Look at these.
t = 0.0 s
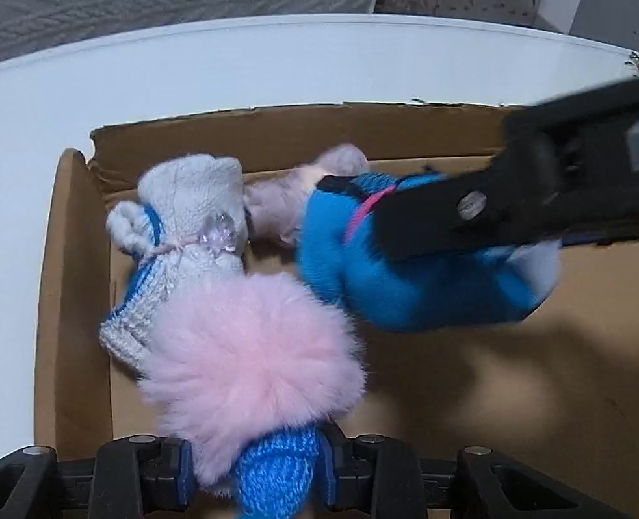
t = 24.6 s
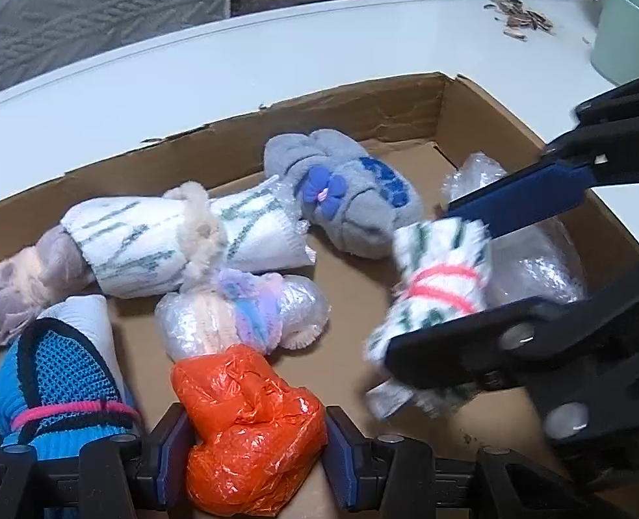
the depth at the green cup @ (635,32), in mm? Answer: approximately 308 mm
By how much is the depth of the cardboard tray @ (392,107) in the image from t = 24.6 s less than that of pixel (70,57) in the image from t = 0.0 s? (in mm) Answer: 74 mm
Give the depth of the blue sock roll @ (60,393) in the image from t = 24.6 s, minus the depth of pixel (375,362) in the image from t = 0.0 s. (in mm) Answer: -65 mm
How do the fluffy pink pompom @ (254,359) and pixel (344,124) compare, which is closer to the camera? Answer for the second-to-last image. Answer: the fluffy pink pompom @ (254,359)
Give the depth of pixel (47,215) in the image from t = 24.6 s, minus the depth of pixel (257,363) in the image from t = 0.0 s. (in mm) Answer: 49 mm
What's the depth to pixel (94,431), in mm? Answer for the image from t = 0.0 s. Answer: approximately 139 mm
